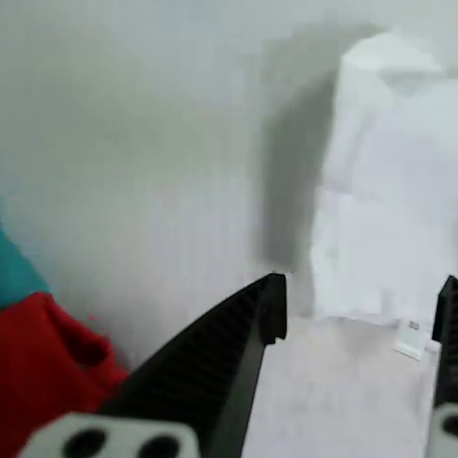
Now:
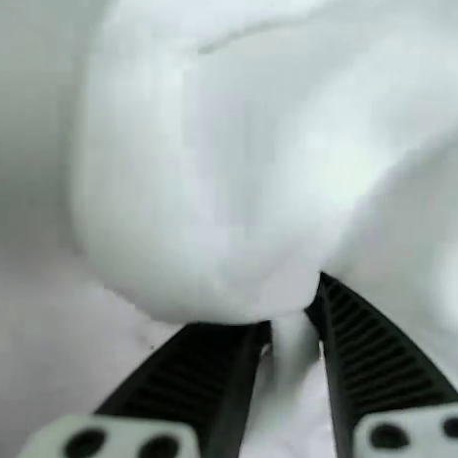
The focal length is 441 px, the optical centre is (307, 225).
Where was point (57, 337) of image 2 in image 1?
[300, 296]
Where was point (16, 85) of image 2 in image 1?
[330, 164]
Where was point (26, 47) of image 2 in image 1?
[340, 150]
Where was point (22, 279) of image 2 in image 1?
[296, 258]
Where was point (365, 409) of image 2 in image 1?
on the gripper
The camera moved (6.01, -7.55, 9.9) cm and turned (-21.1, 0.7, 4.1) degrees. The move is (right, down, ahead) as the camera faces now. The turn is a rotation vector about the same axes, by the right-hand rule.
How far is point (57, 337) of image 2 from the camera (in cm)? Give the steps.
In image 1: (300, 296)
Lens distortion: small
With the camera's turn undone = (300, 296) rotated by (21.1, -0.7, -4.1) degrees = (294, 132)
Disparity in x = 294 - 57 = 237 px
Pixels from centre = 294 - 307 = -13 px
Depth = (focal length * move right - pixels from centre * move ahead) / disparity = (441 * 6.01 - (-13) * 9.9) / 237 = (2650.41 - (-128.7)) / 237 = 2779.11 / 237 = 11.7 cm
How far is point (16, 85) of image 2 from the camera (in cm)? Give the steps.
In image 1: (330, 164)
Lens distortion: small
With the camera's turn undone = (330, 164) rotated by (21.1, -0.7, -4.1) degrees = (316, -21)
Disparity in x = 316 - 16 = 300 px
Pixels from centre = 316 - 307 = 9 px
Depth = (focal length * move right - pixels from centre * move ahead) / disparity = (441 * 6.01 - 9 * 9.9) / 300 = (2650.41 - 89.1) / 300 = 2561.31 / 300 = 8.5 cm
